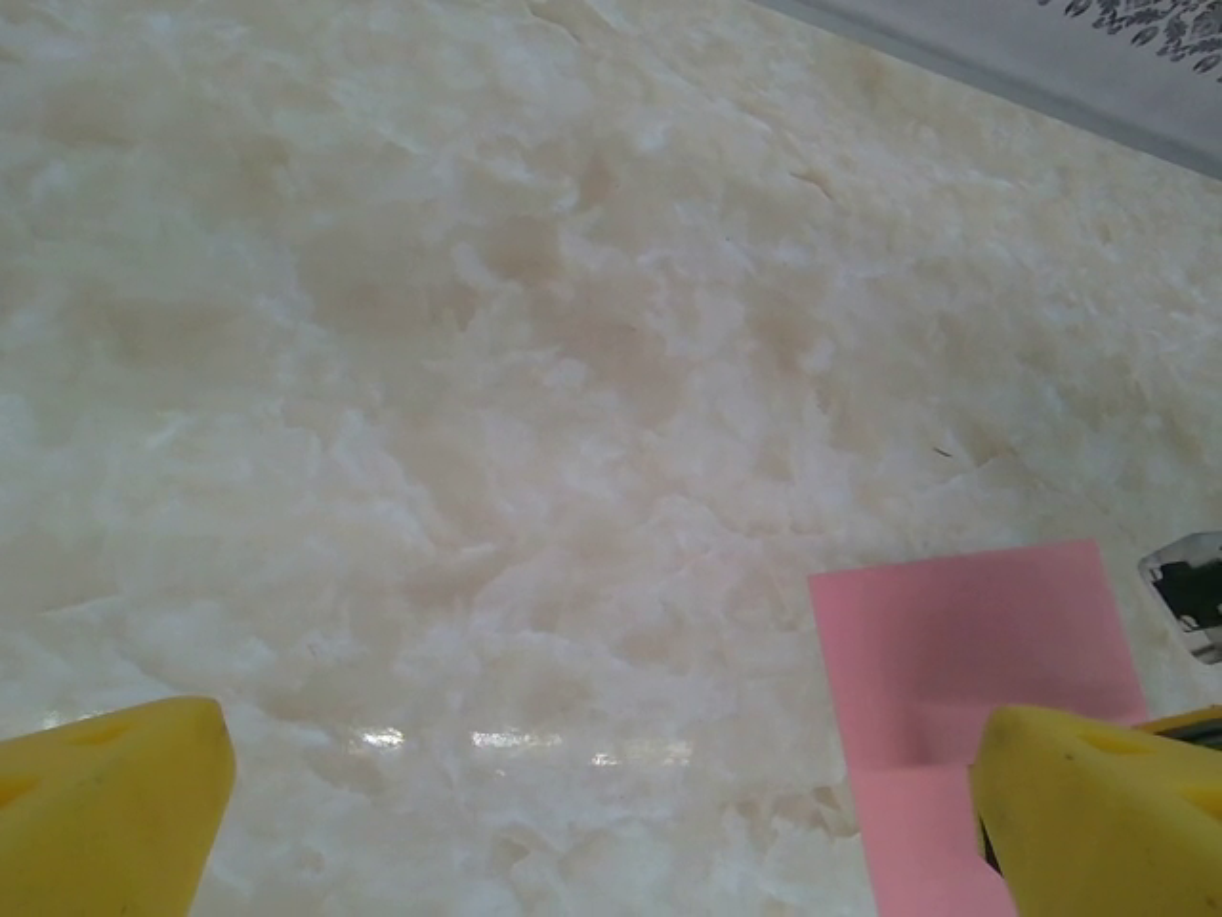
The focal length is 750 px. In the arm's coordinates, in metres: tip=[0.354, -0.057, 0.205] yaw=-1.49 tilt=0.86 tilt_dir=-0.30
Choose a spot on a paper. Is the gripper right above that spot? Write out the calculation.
Paper: pixel (930, 640)
Where the gripper would land: (388, 723)
Gap right in the image ≈ 0.244 m
Gap up in the image ≈ 0.036 m
Image right, in the arm's axes = (cos(yaw), sin(yaw)) = (cos(-1.49), sin(-1.49)) = (0.081, -0.997)
Image up, in the arm's axes = (-sin(yaw), cos(yaw)) = (0.997, 0.081)
Move = gap right * image right + gap up * image up = 0.244 * (0.081, -0.997) + 0.036 * (0.997, 0.081) = (0.056, -0.240) m
New position = tip + move = (0.354, -0.057) + (0.056, -0.240) = (0.410, -0.297) m
Length of the move = sqrt(0.056^2 + (-0.240)^2) = 0.246 m
Lined up (within 0.02 m)? 0.246 >= 0.02, so no
